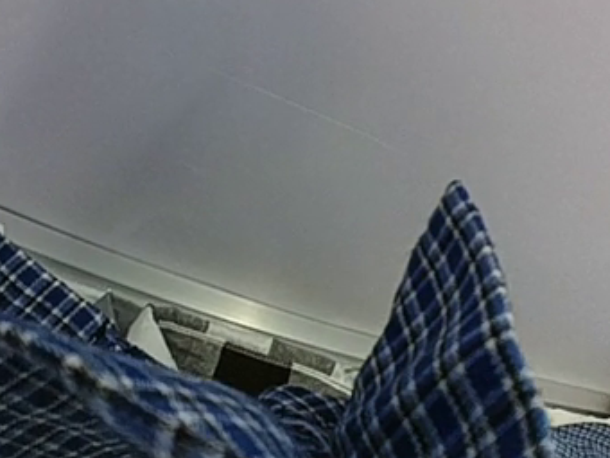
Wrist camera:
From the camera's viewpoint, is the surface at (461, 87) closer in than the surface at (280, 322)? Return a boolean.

True

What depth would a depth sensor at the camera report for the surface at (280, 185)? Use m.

0.329

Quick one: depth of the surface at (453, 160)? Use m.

0.302

